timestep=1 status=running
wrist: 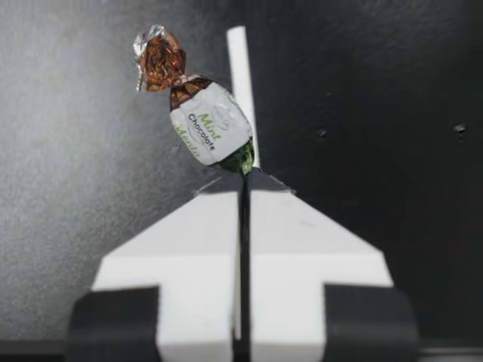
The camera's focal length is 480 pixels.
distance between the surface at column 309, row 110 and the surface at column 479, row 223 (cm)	10.1
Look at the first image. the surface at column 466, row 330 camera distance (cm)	24.2
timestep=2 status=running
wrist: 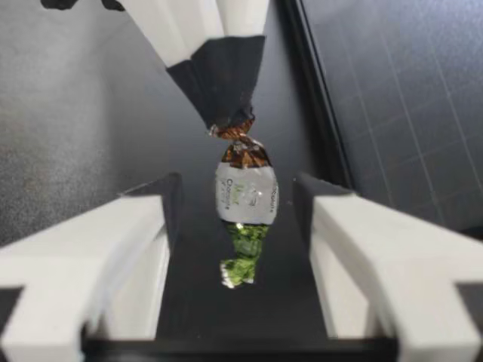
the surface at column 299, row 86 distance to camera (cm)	57.1
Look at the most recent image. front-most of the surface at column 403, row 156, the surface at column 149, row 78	surface at column 149, row 78
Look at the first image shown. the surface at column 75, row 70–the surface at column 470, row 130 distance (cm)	20.0
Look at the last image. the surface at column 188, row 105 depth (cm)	43.7
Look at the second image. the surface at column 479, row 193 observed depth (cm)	55.2
